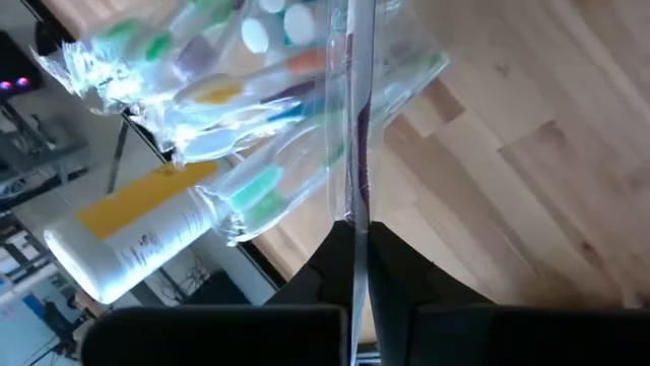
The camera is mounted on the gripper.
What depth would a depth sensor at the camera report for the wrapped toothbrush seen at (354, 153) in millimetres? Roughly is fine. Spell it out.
one hundred five millimetres

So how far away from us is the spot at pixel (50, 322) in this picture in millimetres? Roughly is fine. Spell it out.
three thousand one hundred millimetres

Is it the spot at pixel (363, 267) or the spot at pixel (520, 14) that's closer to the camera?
the spot at pixel (363, 267)

